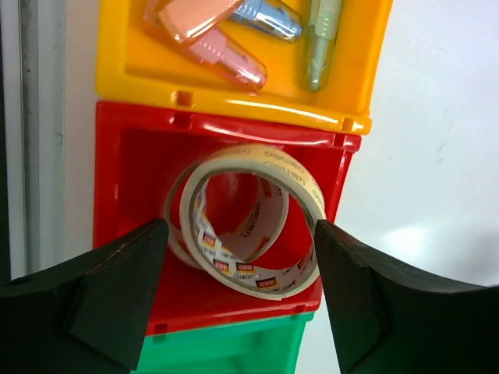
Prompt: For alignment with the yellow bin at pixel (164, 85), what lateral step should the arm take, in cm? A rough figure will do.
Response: 3 centimeters to the left

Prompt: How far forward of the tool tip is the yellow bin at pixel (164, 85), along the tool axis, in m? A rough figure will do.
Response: 0.03 meters

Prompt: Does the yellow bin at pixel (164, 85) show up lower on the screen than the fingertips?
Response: no

